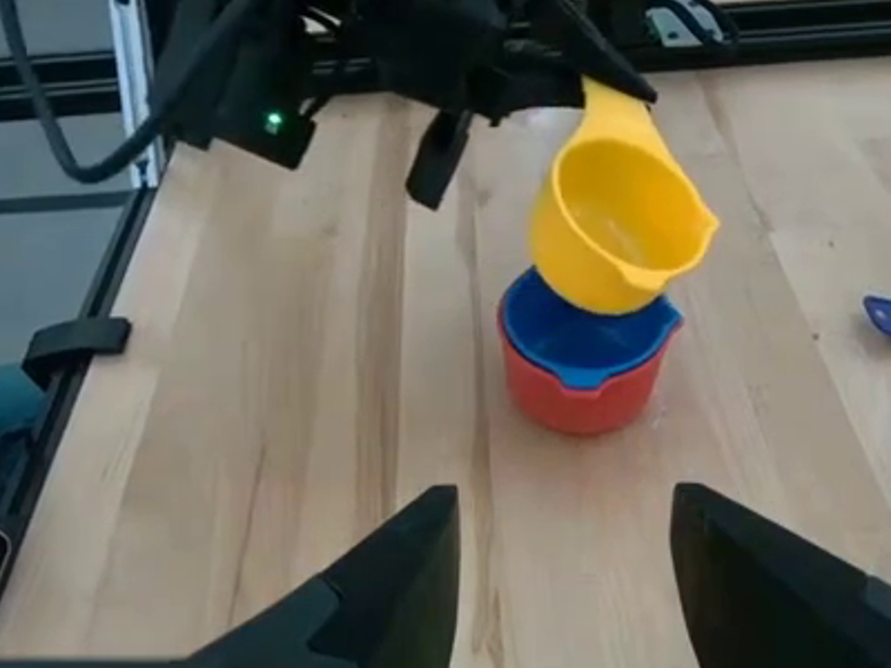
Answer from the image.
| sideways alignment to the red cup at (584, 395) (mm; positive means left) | -32 |
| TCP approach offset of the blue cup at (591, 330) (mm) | 232 |
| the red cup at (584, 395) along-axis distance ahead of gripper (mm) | 215 |
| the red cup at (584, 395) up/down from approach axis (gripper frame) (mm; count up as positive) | -64 |
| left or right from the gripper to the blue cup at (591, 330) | right |
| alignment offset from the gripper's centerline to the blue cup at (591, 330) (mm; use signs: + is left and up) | -35, -38 |
